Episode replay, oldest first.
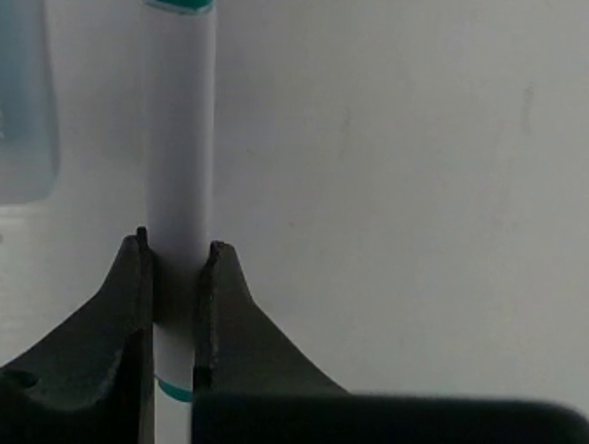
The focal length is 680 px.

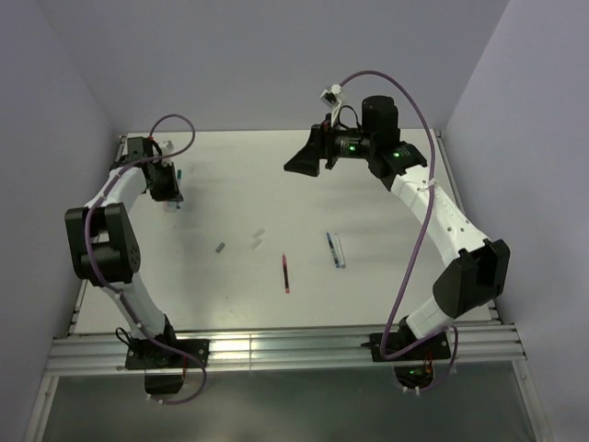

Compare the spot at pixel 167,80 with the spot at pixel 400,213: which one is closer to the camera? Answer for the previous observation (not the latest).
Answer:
spot at pixel 167,80
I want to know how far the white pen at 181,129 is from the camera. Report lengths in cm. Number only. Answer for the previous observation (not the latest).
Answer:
11.4
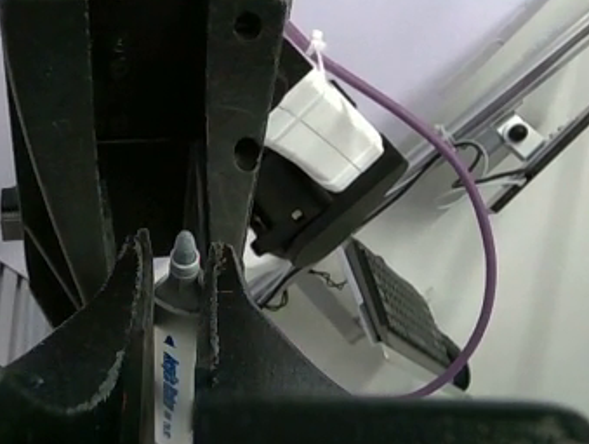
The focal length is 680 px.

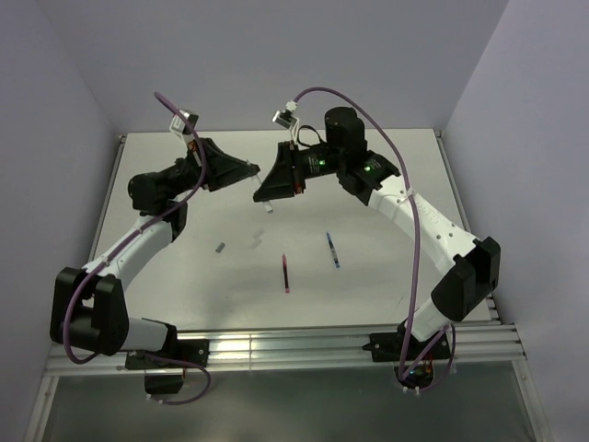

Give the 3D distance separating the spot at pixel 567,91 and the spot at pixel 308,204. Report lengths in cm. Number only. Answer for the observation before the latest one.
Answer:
71.5
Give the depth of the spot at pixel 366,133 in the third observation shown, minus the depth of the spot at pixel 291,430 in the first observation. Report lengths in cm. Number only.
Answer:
44.2
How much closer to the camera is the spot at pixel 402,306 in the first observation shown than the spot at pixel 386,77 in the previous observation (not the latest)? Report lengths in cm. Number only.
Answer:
66.2
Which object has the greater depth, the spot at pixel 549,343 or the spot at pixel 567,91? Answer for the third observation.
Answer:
spot at pixel 549,343
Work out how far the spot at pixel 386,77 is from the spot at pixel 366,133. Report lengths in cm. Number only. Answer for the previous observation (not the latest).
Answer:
46.3
